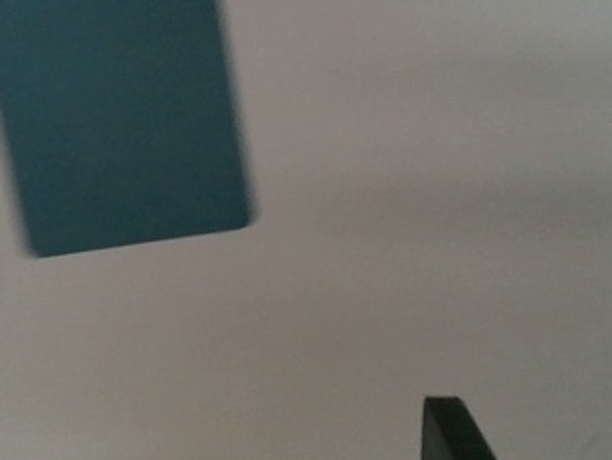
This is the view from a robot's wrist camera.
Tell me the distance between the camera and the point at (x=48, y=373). 21.7 inches
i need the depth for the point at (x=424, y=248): 21.5 inches
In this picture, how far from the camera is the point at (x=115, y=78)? 19.4 inches
